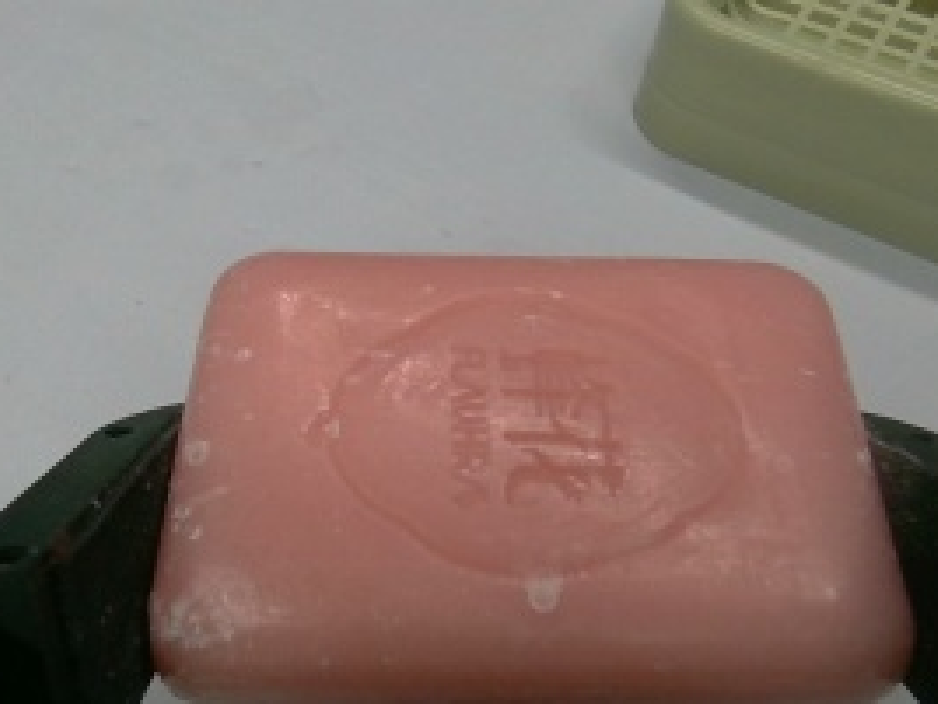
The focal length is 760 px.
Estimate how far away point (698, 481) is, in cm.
7.6
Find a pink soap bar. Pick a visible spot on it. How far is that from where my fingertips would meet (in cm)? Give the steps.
Where the fingertips would meet: at (503, 464), depth ≈ 11.2 cm
Pink soap bar: at (523, 509), depth ≈ 7.4 cm
Forward = object depth - fingertip depth = 7.4 - 11.2 = -3.8 cm
Right of the fingertips ≈ -0.1 cm
Down from the fingertips ≈ 0.2 cm
Distance = √(forward² + right² + down²) = √((-3.8)² + (-0.1)² + 0.2²) = 3.8 cm
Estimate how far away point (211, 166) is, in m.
0.192
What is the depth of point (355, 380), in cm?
8.1
